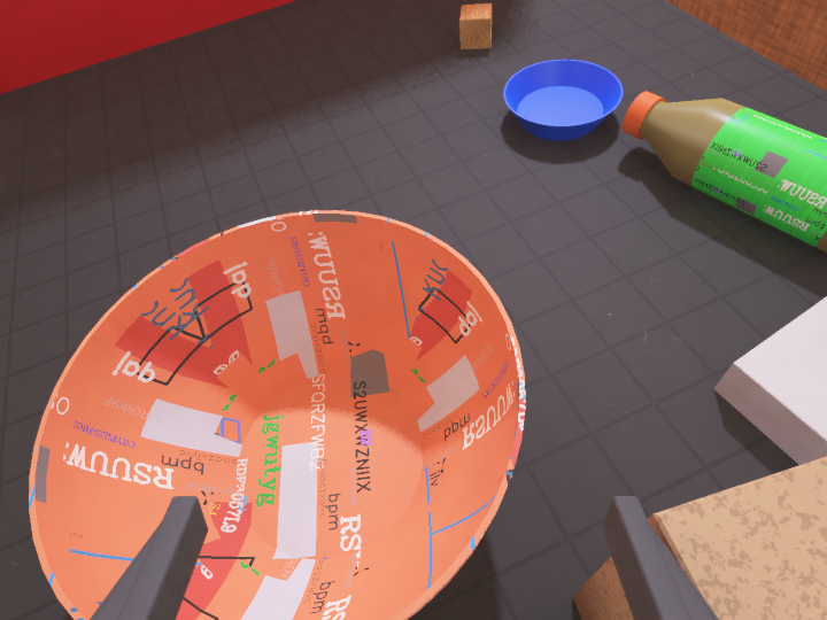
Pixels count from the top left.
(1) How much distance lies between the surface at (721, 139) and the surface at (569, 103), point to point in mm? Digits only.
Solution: 141
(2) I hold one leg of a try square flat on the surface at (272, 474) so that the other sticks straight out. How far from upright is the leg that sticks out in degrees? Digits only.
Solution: 0
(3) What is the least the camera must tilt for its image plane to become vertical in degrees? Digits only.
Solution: 54
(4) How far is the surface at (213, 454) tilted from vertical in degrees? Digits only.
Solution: 43
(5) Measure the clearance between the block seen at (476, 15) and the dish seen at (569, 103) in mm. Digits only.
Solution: 80
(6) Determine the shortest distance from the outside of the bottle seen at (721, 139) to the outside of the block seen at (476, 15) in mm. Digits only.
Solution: 183
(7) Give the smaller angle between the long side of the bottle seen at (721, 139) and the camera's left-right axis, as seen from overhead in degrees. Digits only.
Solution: 49
